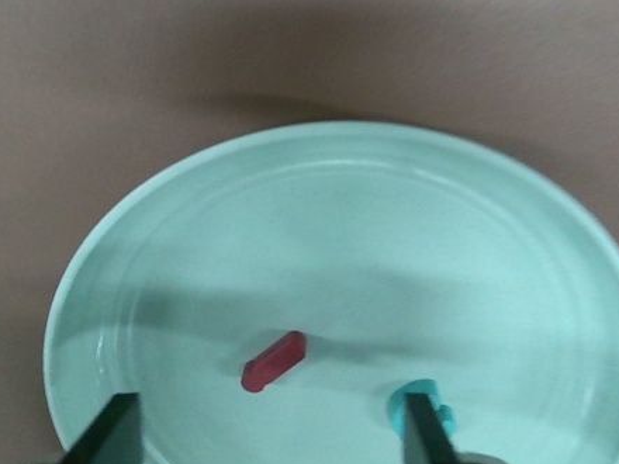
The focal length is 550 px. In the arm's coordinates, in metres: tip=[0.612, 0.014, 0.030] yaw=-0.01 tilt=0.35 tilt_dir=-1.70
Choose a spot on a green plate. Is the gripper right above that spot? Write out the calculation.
Green plate: at (526, 229)
Going straight down, the gripper lands at: (280, 349)
Offset right in the image ≈ 0.078 m
Offset up in the image ≈ 0.048 m
Image right, in the arm's axes = (cos(yaw), sin(yaw)) = (cos(-0.01), sin(-0.01)) = (1.000, -0.010)
Image up, in the arm's axes = (-sin(yaw), cos(yaw)) = (0.010, 1.000)
Move = offset right × image right + offset up × image up = 0.078 × (1.000, -0.010) + 0.048 × (0.010, 1.000) = (0.078, 0.047) m
Target = tip + move = (0.612, 0.014) + (0.078, 0.047) = (0.690, 0.061) m
Distance to move = √(0.078² + 0.047²) = 0.091 m
Lined up (within 0.02 m)? 0.091 ≥ 0.02, so no
